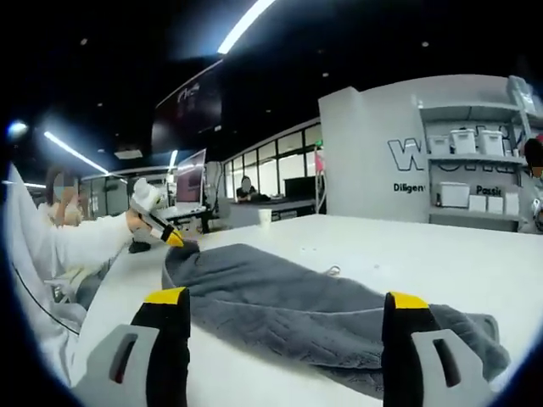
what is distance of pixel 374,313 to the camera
7.9 inches.
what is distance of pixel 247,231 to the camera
32.5 inches.
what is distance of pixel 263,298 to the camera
10.8 inches.
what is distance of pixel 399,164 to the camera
81.2 inches.
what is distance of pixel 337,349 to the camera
5.8 inches.
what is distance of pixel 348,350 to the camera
5.6 inches.
